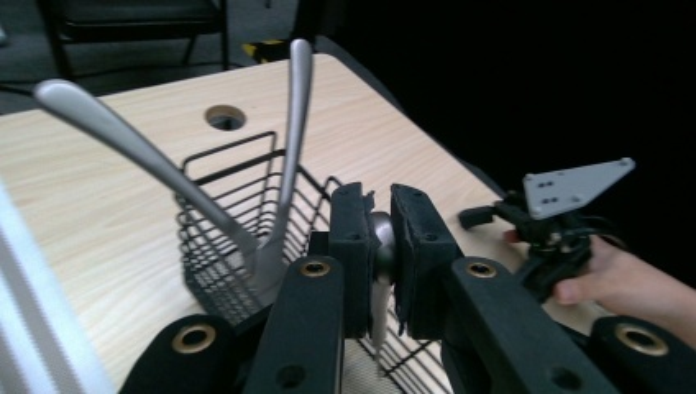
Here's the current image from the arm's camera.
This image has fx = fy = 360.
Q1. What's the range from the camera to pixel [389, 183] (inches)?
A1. 17.4 in

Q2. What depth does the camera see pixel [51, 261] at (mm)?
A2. 278 mm

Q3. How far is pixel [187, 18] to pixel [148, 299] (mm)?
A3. 912 mm

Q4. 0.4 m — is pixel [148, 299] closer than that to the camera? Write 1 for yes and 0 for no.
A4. 1

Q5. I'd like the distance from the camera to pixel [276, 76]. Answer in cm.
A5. 52.1 cm

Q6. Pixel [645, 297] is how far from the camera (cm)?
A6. 31.0 cm

